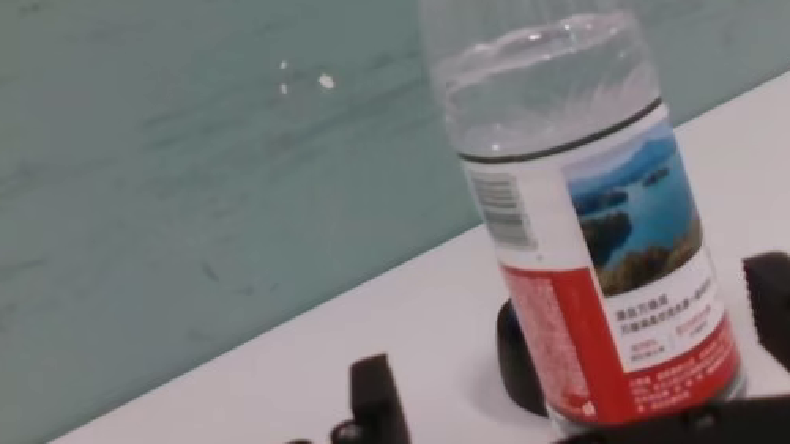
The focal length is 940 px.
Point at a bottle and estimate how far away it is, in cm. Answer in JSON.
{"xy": [543, 74], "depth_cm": 26.2}
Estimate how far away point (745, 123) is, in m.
0.63
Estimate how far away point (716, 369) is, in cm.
28.2
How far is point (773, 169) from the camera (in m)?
0.54
